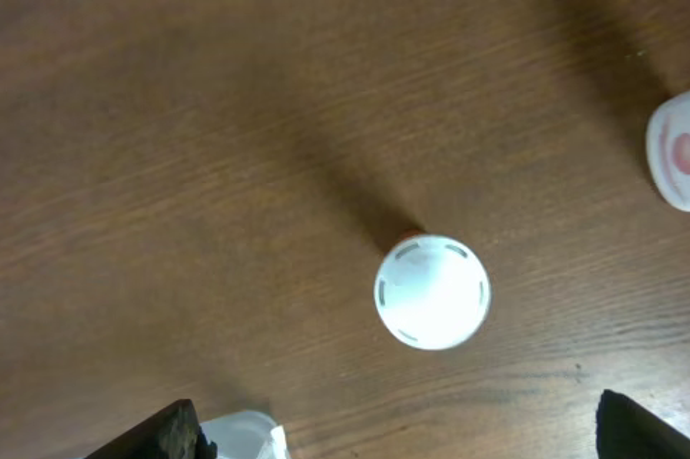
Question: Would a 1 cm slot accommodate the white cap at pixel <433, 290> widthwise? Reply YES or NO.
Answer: NO

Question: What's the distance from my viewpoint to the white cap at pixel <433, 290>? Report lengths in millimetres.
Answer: around 138 mm

